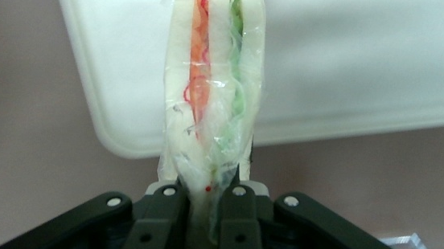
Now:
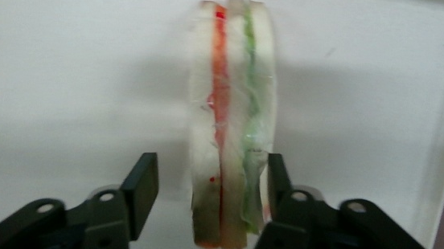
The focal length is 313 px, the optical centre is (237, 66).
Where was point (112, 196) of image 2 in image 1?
on the gripper
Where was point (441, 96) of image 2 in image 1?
out of view
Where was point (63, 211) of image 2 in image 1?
on the gripper
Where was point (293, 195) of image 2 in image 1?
on the gripper
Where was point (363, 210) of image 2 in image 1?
on the gripper
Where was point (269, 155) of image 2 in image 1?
on the gripper
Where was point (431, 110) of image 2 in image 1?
out of view
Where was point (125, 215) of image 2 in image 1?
on the gripper
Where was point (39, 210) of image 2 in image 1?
on the gripper
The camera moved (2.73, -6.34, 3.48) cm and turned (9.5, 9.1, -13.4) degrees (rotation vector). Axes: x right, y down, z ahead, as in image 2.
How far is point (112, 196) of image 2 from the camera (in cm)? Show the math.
Same point in image 1: it moves with the camera, so can't triangulate
Depth: about 11.4 cm
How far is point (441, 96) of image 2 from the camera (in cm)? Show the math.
Same point in image 1: out of view, so can't triangulate
Depth: about 25.4 cm
